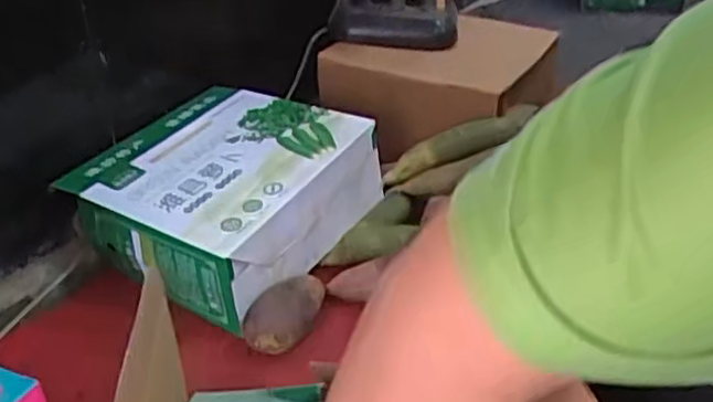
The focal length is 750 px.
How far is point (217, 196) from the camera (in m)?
1.034
